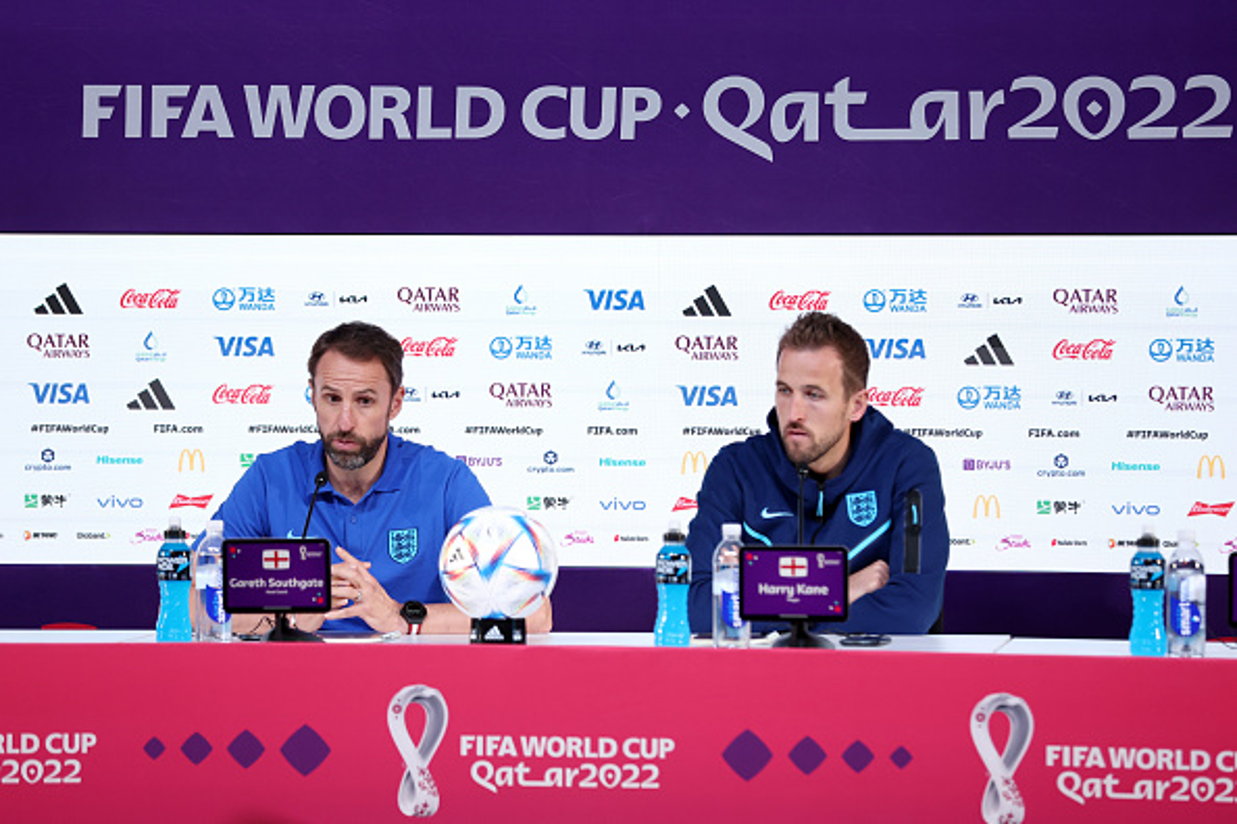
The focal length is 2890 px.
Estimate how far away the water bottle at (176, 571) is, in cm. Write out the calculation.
Edges: (173, 515), (173, 642)
Physical span ≈ 27.6 cm
Span in the image = 642 - 515 = 127 px
Depth = focal length * physical span / span in the image = 2890 * 27.6 / 127 = 628.1 cm
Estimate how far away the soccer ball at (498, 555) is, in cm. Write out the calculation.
Edges: (438, 561), (558, 561)
Physical span ≈ 24.3 cm
Span in the image = 558 - 438 = 120 px
Depth = focal length * physical span / span in the image = 2890 * 24.3 / 120 = 585.2 cm
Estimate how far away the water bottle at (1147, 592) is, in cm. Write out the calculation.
Edges: (1148, 530), (1147, 656)
Physical span ≈ 25.4 cm
Span in the image = sqrt((1148 - 1147)^2 + (656 - 530)^2) = 126 px
Depth = focal length * physical span / span in the image = 2890 * 25.4 / 126 = 582.6 cm
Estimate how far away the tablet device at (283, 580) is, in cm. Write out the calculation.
Edges: (222, 575), (331, 575)
Physical span ≈ 23.2 cm
Span in the image = 331 - 222 = 109 px
Depth = focal length * physical span / span in the image = 2890 * 23.2 / 109 = 615.1 cm
